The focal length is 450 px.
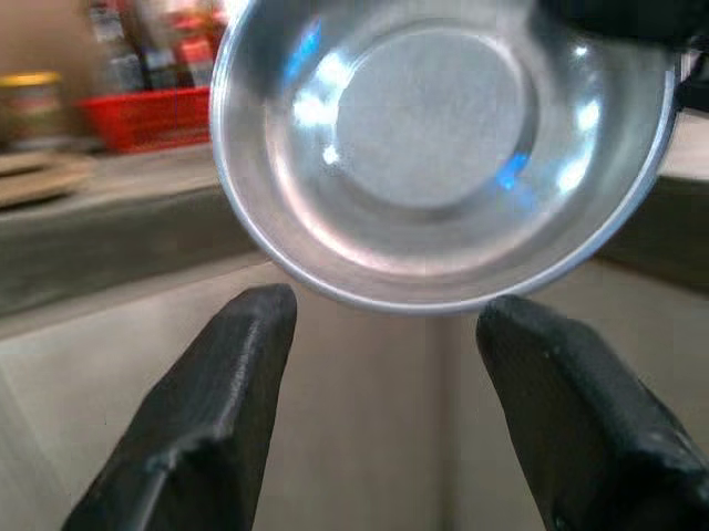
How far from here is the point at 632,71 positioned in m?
0.171

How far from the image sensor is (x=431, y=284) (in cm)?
18.9

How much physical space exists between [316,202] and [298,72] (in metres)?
0.063

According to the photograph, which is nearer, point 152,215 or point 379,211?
point 379,211

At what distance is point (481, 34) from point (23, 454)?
20.89 inches

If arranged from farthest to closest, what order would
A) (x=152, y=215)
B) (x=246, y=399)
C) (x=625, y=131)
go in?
1. (x=152, y=215)
2. (x=625, y=131)
3. (x=246, y=399)

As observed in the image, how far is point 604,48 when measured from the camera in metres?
0.178

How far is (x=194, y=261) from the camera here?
44.4 centimetres

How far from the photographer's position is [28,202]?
40.1 cm

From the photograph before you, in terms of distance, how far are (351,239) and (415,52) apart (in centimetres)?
9.2

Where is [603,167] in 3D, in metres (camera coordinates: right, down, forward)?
(0.098, -0.039, 0.178)

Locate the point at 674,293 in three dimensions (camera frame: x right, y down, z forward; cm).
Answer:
(27.3, 2.3, 38.8)

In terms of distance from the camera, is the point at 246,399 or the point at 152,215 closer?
the point at 246,399

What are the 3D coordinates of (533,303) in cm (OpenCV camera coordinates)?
(3.6, 0.7, 9.1)

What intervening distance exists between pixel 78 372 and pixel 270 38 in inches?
15.01

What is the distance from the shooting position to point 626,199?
165 mm

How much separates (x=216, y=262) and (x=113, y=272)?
0.301 feet

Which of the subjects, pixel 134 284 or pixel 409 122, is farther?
pixel 134 284

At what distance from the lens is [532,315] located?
8.5cm

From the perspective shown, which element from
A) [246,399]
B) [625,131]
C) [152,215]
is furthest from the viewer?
[152,215]

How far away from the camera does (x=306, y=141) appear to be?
0.217 metres

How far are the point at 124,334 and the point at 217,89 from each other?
32.7 cm

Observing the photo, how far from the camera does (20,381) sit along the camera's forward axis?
41.4 centimetres
